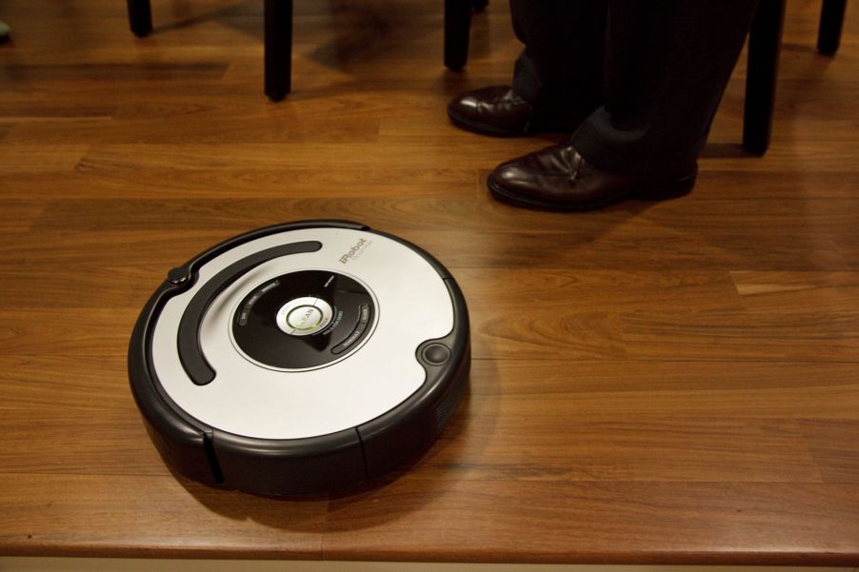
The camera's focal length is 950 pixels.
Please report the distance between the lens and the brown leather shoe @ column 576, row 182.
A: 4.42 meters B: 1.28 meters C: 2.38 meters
B

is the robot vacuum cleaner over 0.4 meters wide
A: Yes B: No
B

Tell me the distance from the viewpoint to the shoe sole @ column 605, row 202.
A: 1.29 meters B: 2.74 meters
A

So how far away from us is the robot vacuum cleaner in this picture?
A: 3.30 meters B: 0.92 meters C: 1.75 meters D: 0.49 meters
B

